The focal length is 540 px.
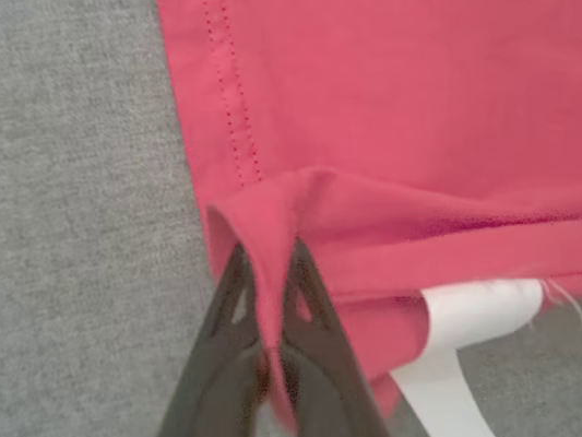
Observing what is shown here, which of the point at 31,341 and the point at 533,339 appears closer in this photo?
the point at 31,341

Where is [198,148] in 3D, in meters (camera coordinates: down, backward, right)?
(-0.018, -0.132, -0.023)

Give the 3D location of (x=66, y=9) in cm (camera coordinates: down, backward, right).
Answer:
(-5.2, -13.0, -5.6)

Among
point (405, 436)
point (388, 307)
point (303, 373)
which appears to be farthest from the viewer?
point (405, 436)

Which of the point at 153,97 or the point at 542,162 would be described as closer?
the point at 153,97

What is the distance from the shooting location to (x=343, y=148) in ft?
0.462

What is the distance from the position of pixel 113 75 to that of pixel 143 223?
38mm

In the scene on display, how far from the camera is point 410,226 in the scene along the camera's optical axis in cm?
13.1

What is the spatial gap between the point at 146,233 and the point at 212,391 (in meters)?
0.069

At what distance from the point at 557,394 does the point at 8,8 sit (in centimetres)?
18.8

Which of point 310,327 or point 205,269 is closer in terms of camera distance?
point 310,327

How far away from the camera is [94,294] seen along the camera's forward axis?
128 mm

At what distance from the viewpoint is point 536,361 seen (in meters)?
0.163

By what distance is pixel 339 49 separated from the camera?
0.144 m

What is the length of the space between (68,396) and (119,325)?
20 millimetres

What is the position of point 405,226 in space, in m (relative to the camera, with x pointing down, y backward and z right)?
(0.002, -0.131, 0.028)

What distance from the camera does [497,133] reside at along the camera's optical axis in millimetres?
152

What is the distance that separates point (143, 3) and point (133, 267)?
6.8 centimetres

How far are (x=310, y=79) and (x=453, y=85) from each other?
4.1 centimetres

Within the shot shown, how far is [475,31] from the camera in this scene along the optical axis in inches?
6.05

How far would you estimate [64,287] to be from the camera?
12.6cm

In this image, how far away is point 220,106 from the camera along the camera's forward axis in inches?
5.30

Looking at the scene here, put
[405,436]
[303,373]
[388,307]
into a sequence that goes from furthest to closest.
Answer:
[405,436], [388,307], [303,373]
